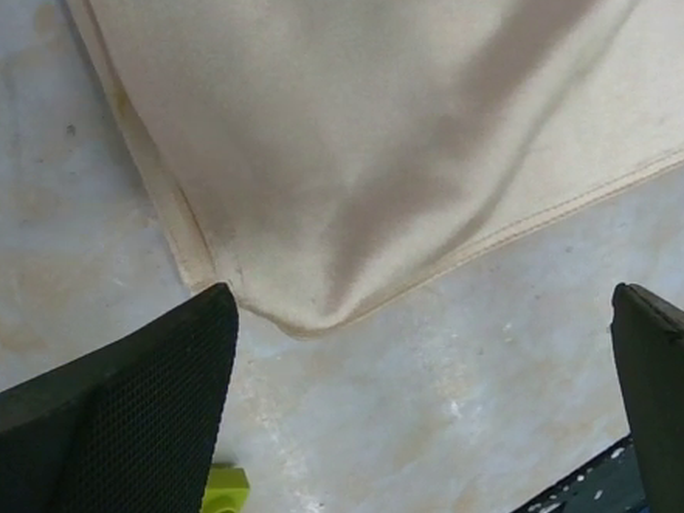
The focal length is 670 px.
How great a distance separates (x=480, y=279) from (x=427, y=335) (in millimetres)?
28

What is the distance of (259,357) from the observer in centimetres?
21.9

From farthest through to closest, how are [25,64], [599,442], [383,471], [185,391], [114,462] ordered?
[599,442]
[383,471]
[25,64]
[185,391]
[114,462]

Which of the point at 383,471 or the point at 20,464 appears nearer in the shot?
the point at 20,464

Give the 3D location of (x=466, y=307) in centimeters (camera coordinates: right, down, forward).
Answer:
(4.6, 1.9, 24.5)

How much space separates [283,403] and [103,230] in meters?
0.086

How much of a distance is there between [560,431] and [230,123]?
217mm

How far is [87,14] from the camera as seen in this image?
0.510ft

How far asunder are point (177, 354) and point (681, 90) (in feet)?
0.698

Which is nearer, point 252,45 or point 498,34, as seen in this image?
point 252,45

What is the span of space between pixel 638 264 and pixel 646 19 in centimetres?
10.7

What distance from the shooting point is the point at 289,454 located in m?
0.243

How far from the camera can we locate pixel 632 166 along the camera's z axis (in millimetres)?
246

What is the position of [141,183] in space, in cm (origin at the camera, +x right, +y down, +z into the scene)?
(-5.1, -1.9, 17.8)

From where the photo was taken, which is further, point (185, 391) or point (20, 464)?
point (185, 391)

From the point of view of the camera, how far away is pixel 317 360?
0.751 feet

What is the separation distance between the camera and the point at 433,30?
0.619 feet

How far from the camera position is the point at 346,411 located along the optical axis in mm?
245

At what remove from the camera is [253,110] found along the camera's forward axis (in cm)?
18.0

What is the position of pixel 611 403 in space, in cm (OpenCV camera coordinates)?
(13.1, 7.1, 31.4)

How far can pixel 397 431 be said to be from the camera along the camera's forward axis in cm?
26.1

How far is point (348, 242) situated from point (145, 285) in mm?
60

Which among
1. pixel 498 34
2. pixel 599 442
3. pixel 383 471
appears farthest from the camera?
pixel 599 442
